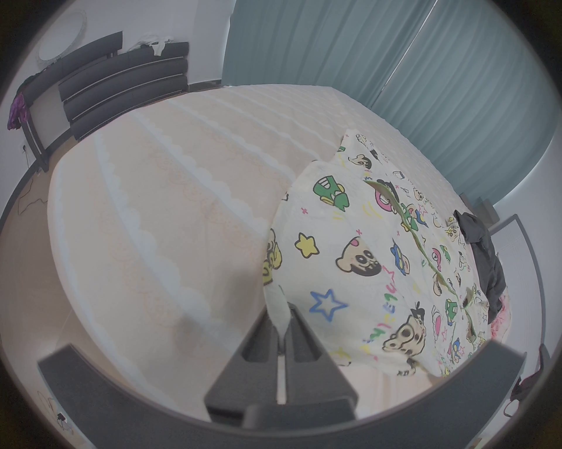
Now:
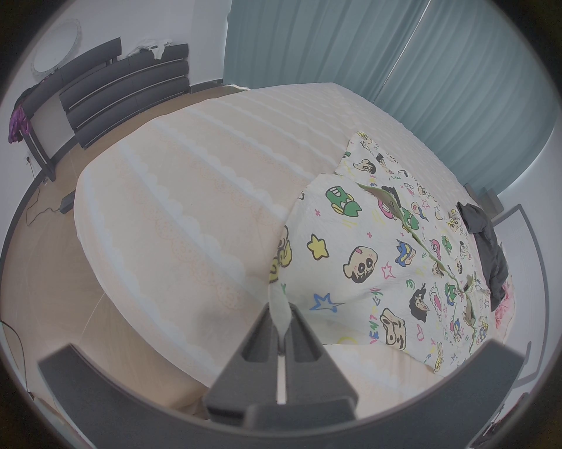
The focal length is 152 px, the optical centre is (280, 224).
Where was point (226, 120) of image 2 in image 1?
[204, 111]
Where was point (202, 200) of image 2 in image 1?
[151, 192]
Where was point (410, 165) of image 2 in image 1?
[406, 169]
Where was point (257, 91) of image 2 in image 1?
[246, 87]
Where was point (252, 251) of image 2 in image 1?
[194, 256]
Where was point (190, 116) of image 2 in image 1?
[168, 107]
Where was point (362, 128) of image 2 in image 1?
[356, 128]
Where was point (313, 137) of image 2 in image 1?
[298, 131]
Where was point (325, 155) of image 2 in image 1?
[308, 149]
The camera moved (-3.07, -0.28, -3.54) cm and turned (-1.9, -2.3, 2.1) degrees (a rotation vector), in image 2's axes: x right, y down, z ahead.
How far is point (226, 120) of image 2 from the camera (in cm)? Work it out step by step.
Match in image 1: (204, 111)
Lens distortion: too large to triangulate
Depth by eye: about 24.3 cm
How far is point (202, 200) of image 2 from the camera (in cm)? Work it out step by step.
Match in image 1: (151, 192)
Lens distortion: too large to triangulate
Depth by eye: about 15.1 cm
